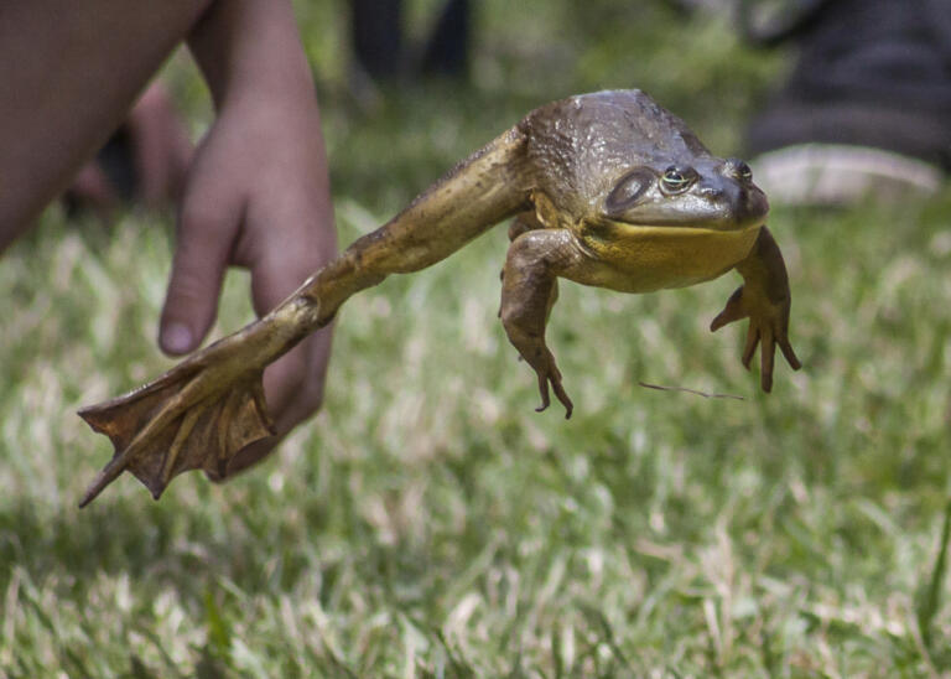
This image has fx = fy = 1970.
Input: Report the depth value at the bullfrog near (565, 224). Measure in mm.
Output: 602 millimeters
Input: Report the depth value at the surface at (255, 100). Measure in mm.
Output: 852 millimeters
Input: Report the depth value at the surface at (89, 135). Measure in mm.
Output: 816 millimeters
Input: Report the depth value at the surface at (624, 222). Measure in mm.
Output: 573 millimeters
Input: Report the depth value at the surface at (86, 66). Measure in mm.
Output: 797 millimeters
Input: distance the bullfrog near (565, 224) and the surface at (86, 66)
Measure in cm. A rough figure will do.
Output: 28 centimeters
